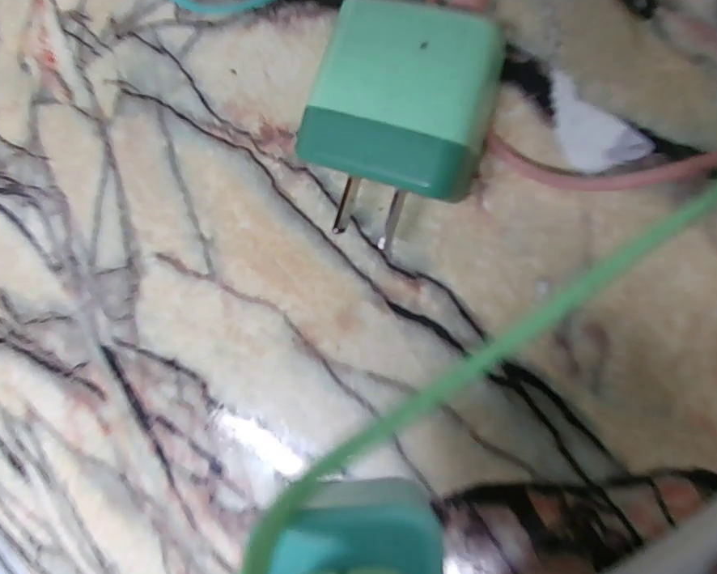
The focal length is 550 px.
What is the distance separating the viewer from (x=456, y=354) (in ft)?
0.453

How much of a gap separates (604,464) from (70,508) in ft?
0.615

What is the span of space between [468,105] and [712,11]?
0.096 metres

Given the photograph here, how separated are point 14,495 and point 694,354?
0.258 m

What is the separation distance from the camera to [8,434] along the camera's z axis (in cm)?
18.9

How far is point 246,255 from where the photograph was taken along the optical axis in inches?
6.23

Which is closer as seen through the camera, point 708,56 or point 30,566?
point 708,56

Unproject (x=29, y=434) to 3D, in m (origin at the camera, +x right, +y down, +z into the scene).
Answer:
(-0.135, 0.058, 0.184)

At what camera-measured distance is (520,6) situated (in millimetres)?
139

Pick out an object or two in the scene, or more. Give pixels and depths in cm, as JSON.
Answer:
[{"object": "green plug", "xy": [402, 100], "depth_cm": 11.4}, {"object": "teal plug", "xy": [353, 563], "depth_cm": 6.3}]

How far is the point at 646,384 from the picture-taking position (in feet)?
0.403

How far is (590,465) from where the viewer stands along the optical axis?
0.125 metres

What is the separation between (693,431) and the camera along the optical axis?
0.385 ft

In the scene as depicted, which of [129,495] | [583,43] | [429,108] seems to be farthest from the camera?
[129,495]

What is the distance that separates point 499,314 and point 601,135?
0.056 metres

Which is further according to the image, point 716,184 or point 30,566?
point 30,566

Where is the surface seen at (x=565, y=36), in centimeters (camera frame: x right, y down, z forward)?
(5.8, -7.2, 13.5)

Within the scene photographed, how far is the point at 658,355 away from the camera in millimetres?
122
